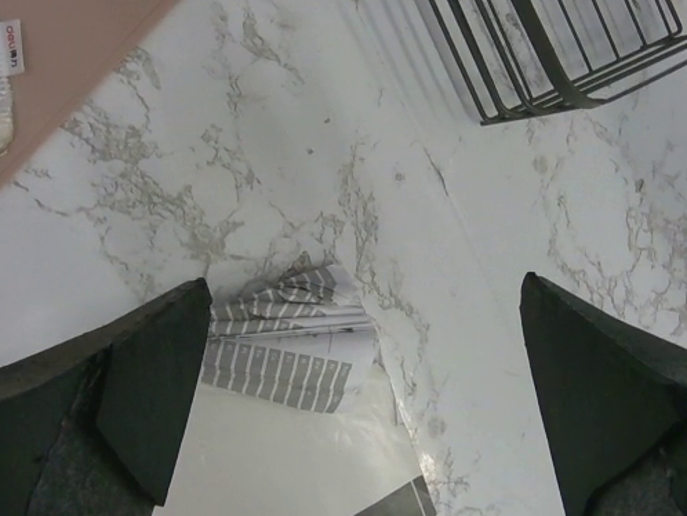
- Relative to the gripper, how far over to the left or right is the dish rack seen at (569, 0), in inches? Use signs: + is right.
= +6.1
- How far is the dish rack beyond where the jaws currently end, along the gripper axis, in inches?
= 12.3
